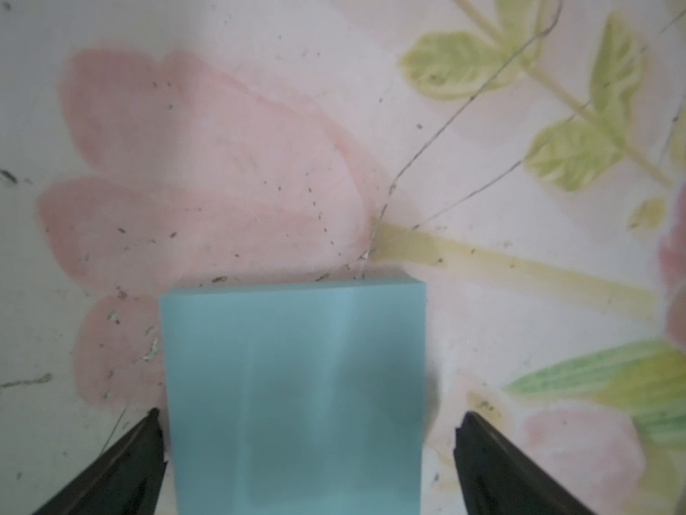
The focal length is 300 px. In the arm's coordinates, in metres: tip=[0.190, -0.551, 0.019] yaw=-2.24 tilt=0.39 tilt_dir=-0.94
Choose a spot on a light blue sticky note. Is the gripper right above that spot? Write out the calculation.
Light blue sticky note: pixel (294, 366)
Spot straight below the gripper: (311, 432)
Gap right in the picture ≈ -0.005 m
Gap up in the picture ≈ 0.021 m
Picture right, in the arm's axes = (cos(yaw), sin(yaw)) = (cos(-2.24), sin(-2.24)) = (-0.620, -0.784)
Picture up, in the arm's axes = (-sin(yaw), cos(yaw)) = (0.784, -0.620)
Move = gap right * picture right + gap up * picture up = -0.005 * (-0.620, -0.784) + 0.021 * (0.784, -0.620) = (0.020, -0.009) m
Goal = tip + move = (0.190, -0.551) + (0.020, -0.009) = (0.210, -0.560) m
Length of the move = sqrt(0.020^2 + (-0.009)^2) = 0.022 m
Lined up (within 0.02 m)? 0.022 >= 0.02, so no
